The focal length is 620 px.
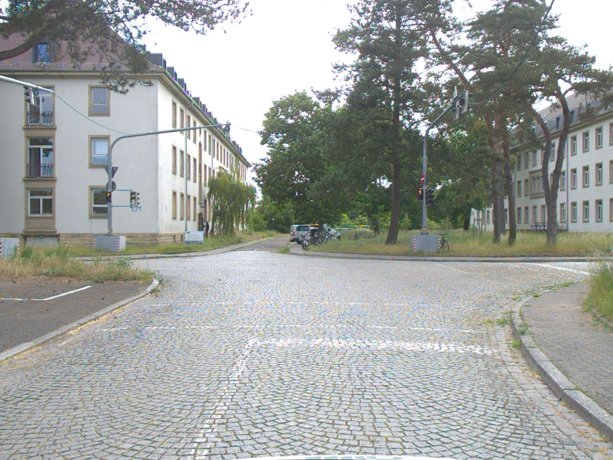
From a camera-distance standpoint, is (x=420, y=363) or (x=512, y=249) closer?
(x=420, y=363)

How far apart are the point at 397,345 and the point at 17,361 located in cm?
471

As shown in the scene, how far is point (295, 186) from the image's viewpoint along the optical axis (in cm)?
5257

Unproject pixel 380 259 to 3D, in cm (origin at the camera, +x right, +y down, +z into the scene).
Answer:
(348, 134, 2905)

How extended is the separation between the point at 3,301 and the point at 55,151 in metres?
35.0

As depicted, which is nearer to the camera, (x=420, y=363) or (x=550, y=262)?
(x=420, y=363)

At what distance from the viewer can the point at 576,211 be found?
66.9 meters

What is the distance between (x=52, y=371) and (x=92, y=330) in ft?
9.90

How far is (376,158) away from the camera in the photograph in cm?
3924

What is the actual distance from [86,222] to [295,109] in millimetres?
19636

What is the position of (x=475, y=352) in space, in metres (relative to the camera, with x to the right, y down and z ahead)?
(2.16, 1.50, 7.86)

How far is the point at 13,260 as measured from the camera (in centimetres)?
1997

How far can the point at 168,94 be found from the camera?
157 ft

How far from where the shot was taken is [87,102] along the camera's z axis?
44.7 metres

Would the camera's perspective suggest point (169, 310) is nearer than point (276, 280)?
Yes

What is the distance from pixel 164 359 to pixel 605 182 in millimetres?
61730

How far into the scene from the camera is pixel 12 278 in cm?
1650

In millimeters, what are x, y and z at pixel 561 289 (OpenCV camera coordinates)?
(6329, 1403, 15213)

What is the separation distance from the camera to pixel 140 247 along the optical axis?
121 feet

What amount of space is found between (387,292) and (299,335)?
6.31 metres

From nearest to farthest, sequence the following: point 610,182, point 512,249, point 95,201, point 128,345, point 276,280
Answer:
point 128,345 < point 276,280 < point 512,249 < point 95,201 < point 610,182

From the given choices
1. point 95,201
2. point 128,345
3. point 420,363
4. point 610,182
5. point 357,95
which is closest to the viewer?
point 420,363

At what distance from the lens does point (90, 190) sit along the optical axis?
44637 mm
